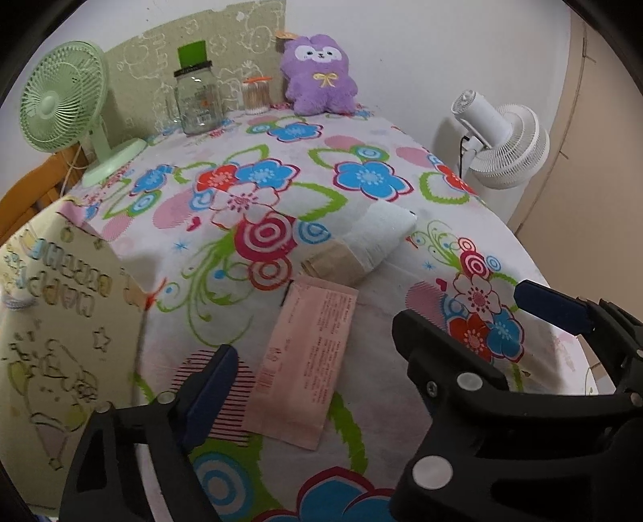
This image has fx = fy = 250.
Of the purple plush toy at (318, 74) and the counter at (402, 393), the shallower in depth is the counter.
The distance from the camera to the folded white towel at (381, 236) is 16.3cm.
The distance of the counter at (402, 393) from the flat pink packet at (310, 361) is about 5.2cm.
In this photo, of the flat pink packet at (310, 361) and the spot at pixel (508, 155), the one closer to the camera is the flat pink packet at (310, 361).
The camera sees the spot at pixel (371, 272) at a depth of 16.4cm.
